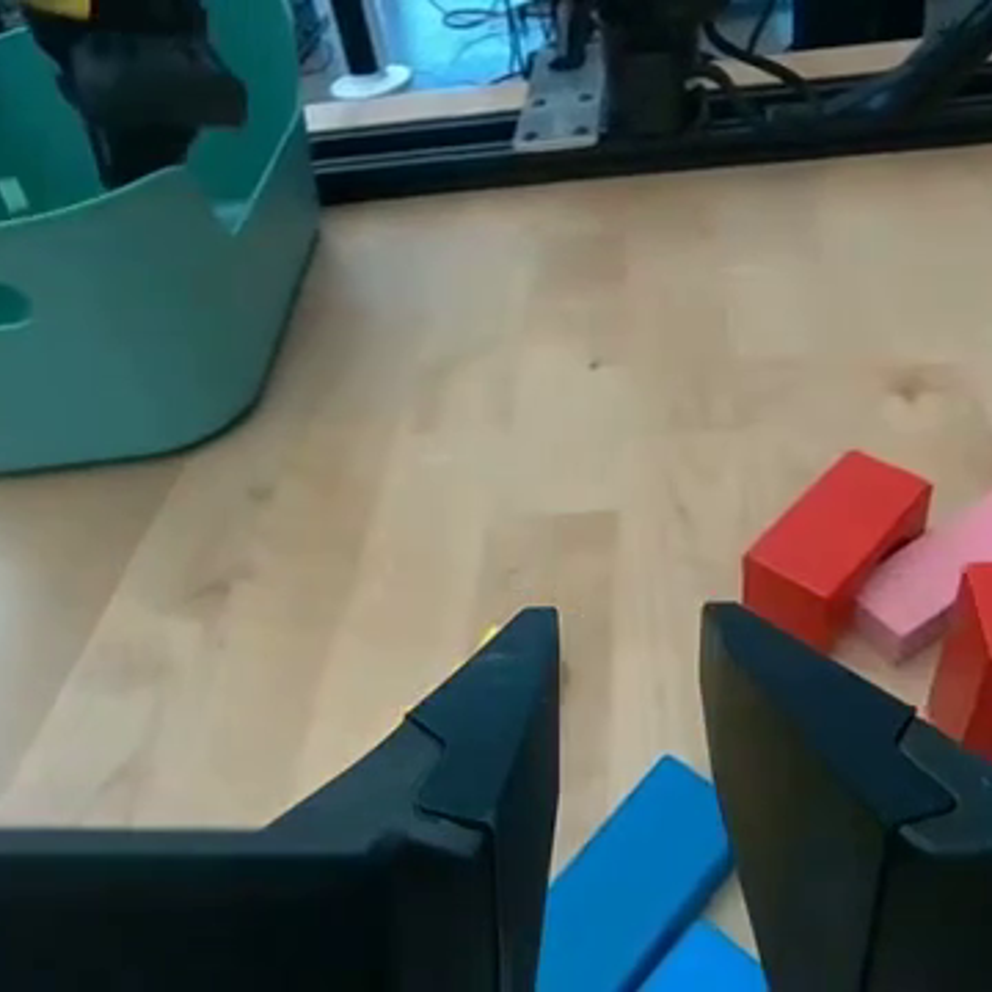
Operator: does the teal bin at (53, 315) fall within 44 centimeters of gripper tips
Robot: yes
